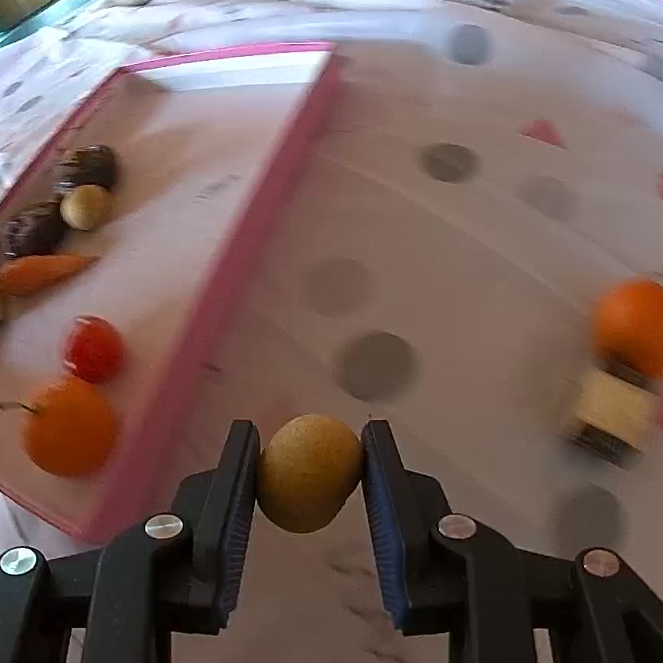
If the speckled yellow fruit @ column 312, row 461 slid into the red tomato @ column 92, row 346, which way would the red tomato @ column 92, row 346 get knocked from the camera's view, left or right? left
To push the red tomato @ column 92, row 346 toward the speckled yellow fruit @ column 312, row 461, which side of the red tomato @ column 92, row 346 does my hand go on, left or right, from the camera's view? left
